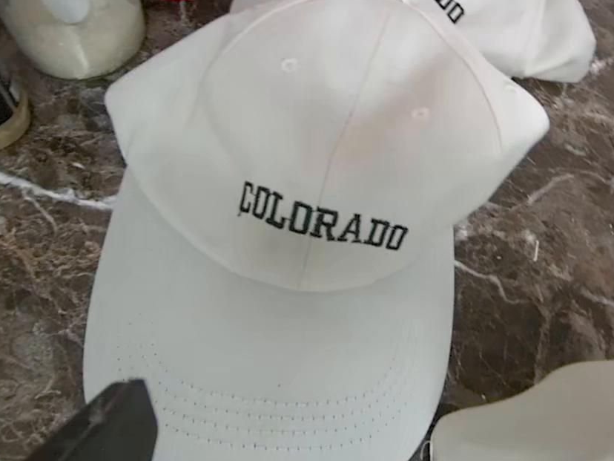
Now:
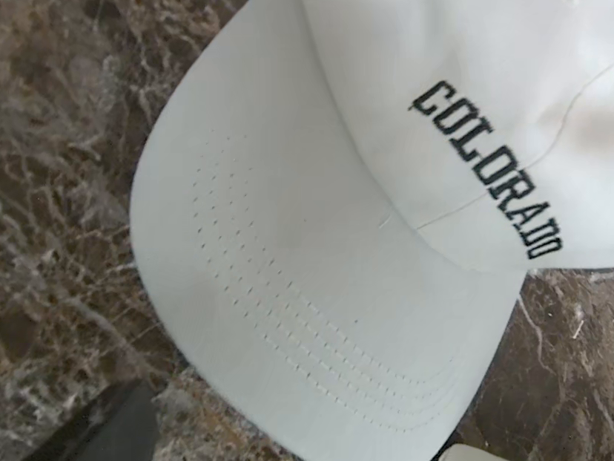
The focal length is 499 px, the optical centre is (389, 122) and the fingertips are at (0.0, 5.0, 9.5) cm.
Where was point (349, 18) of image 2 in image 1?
[175, 179]
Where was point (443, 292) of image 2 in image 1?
[360, 314]
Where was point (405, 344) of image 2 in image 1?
[341, 373]
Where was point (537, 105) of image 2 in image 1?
[308, 155]
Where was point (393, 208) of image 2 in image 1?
[271, 286]
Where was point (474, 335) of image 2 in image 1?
[413, 324]
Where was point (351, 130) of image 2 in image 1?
[211, 256]
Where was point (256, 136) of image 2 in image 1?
[149, 308]
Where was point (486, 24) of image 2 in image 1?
[243, 126]
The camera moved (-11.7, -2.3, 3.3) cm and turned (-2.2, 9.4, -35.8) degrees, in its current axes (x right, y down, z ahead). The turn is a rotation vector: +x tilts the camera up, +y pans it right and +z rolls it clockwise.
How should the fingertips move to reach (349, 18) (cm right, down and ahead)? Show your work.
In image 1: (175, 179)
Lens distortion: small
Without the rotation = (175, 179) rotated by (2.2, -9.4, 35.8) degrees = (88, -10)
Shift in x = 88 - 349 = -261 px
Pixels from centre = 88 - 389 = -301 px
Depth = (focal length · move right - pixels from centre · move ahead) / shift = (499 · (-11.7) - (-301) · 3.3) / (-261) = (-5838.3 - (-993.3)) / (-261) = -4845 / (-261) = 18.6 cm
Right of the camera ≈ -1.5 cm
Down from the camera ≈ -3.6 cm
Offset = (right, down, depth) - fingertips = (-1.5, -3.6, 18.6) - (0.0, 5.0, 9.5) = (-1.5, -8.6, 9.1) cm
Is that point where the fingertips would close? no
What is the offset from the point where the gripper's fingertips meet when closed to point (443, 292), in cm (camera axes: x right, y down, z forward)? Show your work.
In image 1: (360, 314)
Lens distortion: small
Without the rotation = (360, 314) rotated by (2.2, -9.4, 35.8) degrees = (177, 221)
Shift in x = 177 - 443 = -266 px
Pixels from centre = 177 - 389 = -212 px
Depth = (focal length · move right - pixels from centre · move ahead) / shift = (499 · (-11.7) - (-212) · 3.3) / (-266) = (-5838.3 - (-699.6)) / (-266) = -5138.7 / (-266) = 19.3 cm
Right of the camera ≈ 2.1 cm
Down from the camera ≈ 6.2 cm
Offset = (right, down, depth) - fingertips = (2.1, 6.2, 19.3) - (0.0, 5.0, 9.5) = (2.1, 1.2, 9.8) cm
Is that point where the fingertips would close? no
